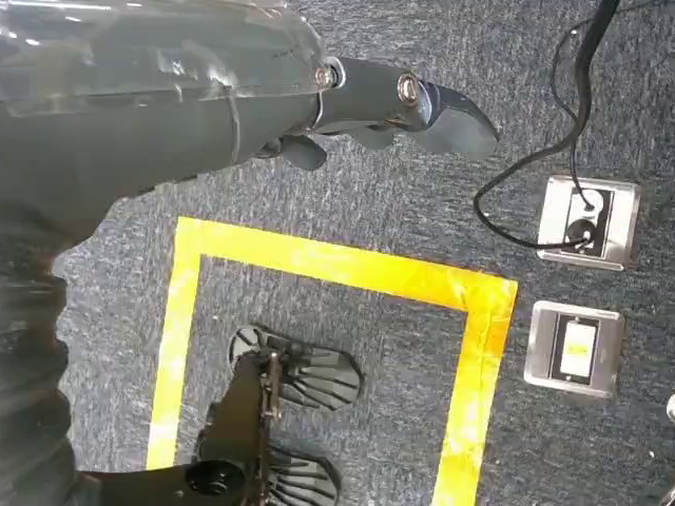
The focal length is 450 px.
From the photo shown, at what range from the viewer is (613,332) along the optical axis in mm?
568

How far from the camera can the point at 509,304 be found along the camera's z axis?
62.3cm

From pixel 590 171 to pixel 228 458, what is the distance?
1.805ft

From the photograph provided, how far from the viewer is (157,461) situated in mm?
904

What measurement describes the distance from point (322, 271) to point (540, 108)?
40.7 cm

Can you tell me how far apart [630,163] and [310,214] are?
0.472 metres

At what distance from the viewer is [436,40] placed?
2.157 feet

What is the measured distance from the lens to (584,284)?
0.582 meters

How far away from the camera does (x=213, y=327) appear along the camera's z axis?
837mm

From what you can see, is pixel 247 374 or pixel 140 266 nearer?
pixel 247 374

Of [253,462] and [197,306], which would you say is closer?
[253,462]

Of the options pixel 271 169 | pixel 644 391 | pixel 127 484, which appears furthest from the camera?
pixel 271 169

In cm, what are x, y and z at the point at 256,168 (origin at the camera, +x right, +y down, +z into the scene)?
(-13.6, -14.6, 79.3)

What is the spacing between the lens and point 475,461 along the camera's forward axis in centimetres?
65.2

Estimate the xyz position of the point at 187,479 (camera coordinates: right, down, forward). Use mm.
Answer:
(-124, 188, 385)

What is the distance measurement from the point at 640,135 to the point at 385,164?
1.153 ft

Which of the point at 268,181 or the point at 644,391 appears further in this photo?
the point at 268,181

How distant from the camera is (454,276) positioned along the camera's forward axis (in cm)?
65.4

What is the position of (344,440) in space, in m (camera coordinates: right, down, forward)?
(0.012, 0.306, 0.737)

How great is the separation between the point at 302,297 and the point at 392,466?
0.306 meters

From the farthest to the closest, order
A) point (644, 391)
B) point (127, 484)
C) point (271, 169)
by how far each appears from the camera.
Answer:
1. point (271, 169)
2. point (644, 391)
3. point (127, 484)

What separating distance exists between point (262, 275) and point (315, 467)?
1.083 feet

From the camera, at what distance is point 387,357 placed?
701 mm
